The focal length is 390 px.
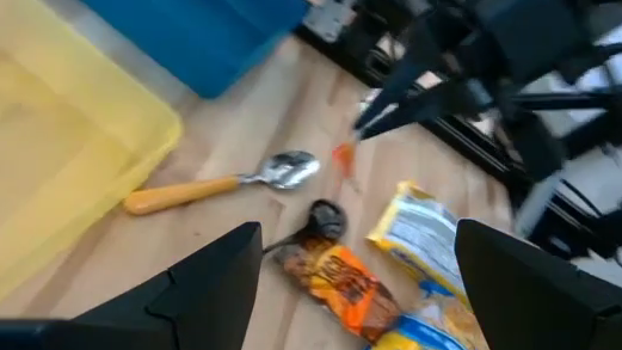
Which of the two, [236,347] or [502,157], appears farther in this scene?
[502,157]

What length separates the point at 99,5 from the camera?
38.1 centimetres

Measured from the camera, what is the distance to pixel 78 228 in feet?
0.934

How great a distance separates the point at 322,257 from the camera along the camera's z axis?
376mm

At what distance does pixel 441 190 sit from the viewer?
1.825 feet

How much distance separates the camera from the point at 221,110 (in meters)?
0.415

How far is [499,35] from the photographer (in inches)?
8.42

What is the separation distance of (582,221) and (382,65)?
50.2 cm

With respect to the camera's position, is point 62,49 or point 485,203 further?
point 485,203

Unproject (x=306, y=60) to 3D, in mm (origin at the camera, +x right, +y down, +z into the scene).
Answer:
(-6, -163, 547)

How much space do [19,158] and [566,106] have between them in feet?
2.103

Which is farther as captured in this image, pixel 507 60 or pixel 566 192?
pixel 566 192

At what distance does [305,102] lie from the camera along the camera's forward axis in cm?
49.7

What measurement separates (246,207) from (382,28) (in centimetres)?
33.0

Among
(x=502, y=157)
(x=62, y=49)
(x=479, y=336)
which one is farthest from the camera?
(x=502, y=157)

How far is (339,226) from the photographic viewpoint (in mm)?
410

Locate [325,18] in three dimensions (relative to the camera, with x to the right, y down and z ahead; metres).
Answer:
(0.022, -0.241, 0.591)

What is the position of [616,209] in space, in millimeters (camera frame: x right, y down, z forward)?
(583, 66, 709)

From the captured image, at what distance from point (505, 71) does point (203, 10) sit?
38.7cm

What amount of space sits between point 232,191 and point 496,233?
30.2cm

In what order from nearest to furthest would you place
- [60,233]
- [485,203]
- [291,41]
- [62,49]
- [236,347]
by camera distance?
1. [236,347]
2. [60,233]
3. [62,49]
4. [291,41]
5. [485,203]

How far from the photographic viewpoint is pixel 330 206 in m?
0.418

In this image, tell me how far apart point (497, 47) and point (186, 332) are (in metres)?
0.226
